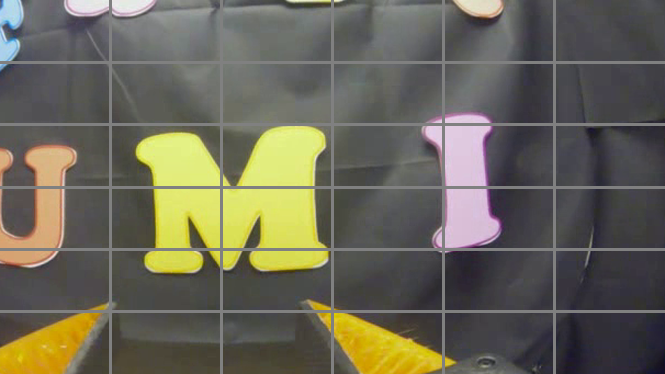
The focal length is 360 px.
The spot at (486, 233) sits 633 millimetres from the camera.
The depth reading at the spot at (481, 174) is 661 millimetres.
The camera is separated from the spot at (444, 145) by 671 millimetres.
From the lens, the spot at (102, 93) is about 565 millimetres away.
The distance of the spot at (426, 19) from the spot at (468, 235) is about 521 millimetres.
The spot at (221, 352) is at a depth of 549 millimetres.
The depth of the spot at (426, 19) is 714 millimetres.
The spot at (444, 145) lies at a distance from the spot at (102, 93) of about 687 millimetres.
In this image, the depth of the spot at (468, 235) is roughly 629 millimetres.
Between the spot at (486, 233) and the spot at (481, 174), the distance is 124 millimetres.
